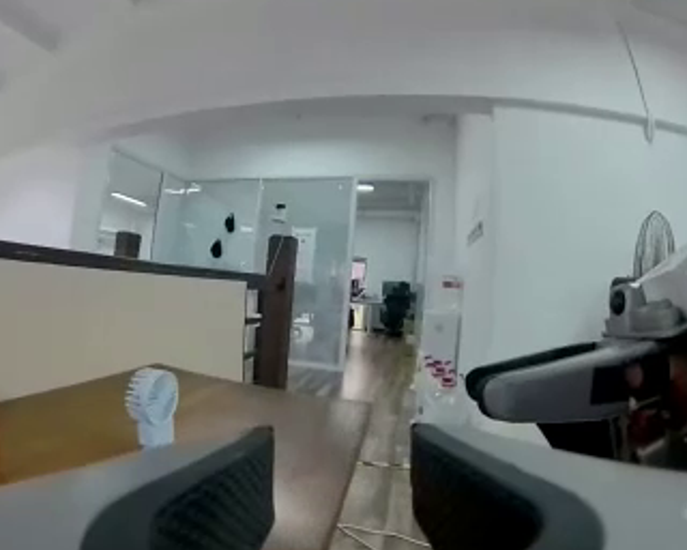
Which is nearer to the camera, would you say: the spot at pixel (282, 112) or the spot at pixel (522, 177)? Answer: the spot at pixel (522, 177)
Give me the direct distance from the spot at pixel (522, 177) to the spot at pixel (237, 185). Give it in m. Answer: approx. 3.47 metres
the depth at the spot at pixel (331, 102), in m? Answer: approx. 2.02 metres
